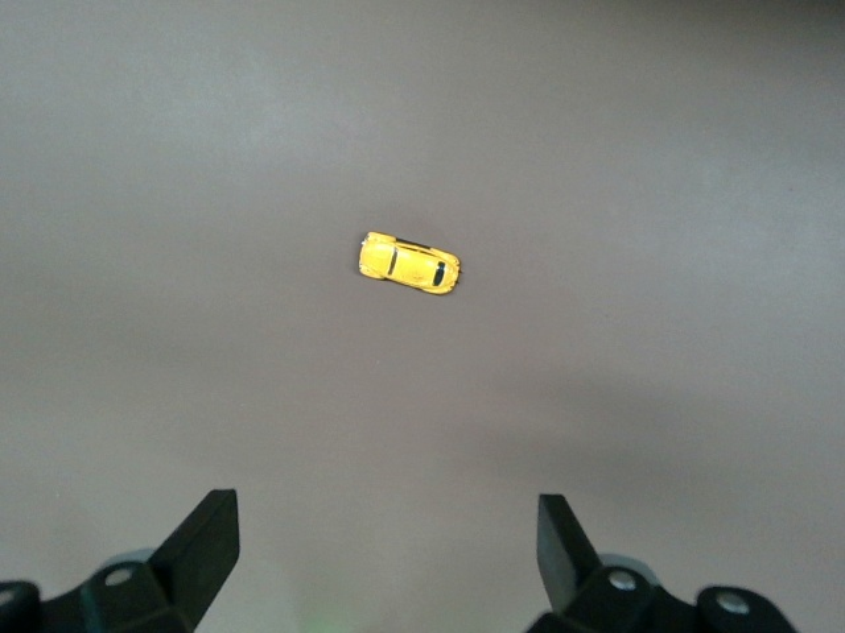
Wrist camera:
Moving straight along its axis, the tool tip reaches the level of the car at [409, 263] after 375 millimetres.
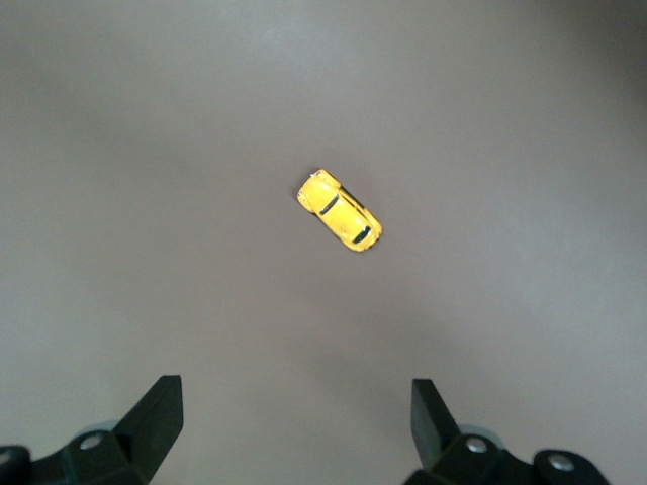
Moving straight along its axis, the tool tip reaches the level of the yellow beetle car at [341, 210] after 276 millimetres.
